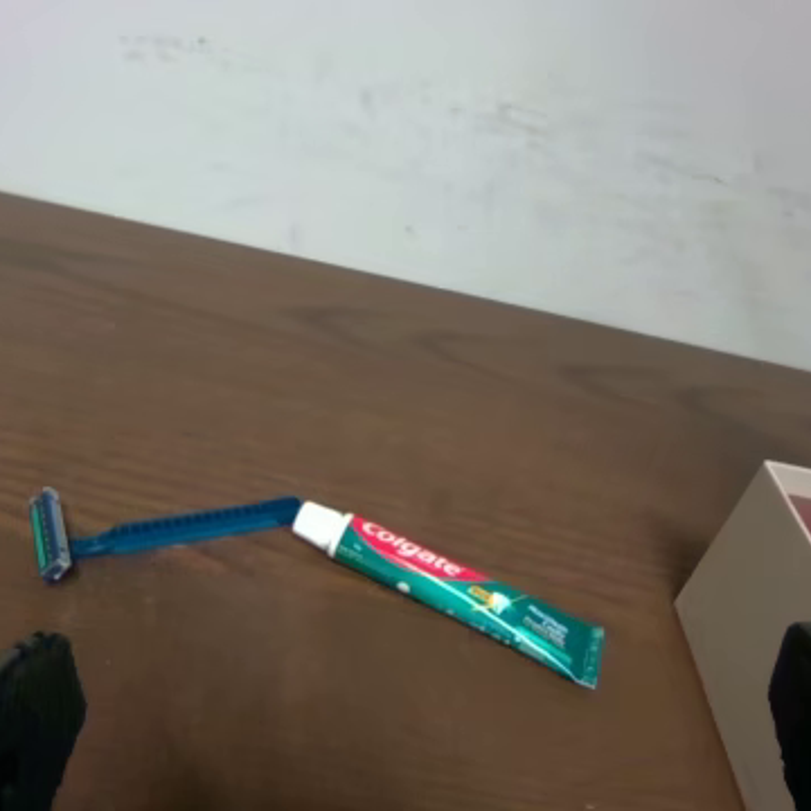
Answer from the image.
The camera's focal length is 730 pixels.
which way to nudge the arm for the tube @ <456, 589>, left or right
Right.
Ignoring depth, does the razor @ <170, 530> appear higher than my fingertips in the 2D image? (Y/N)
Y.
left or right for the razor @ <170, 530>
Left.
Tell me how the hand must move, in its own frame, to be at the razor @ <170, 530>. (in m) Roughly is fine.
Left: 0.11 meters, down: 0.12 meters and forward: 0.19 meters.
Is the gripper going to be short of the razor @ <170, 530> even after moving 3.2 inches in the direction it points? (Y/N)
Y.
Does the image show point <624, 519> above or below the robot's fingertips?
Above.
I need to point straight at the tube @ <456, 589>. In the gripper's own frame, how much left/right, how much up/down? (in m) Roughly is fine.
Right: 0.02 meters and down: 0.14 meters.
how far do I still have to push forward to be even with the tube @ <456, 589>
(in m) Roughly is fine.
Roughly 0.18 meters.
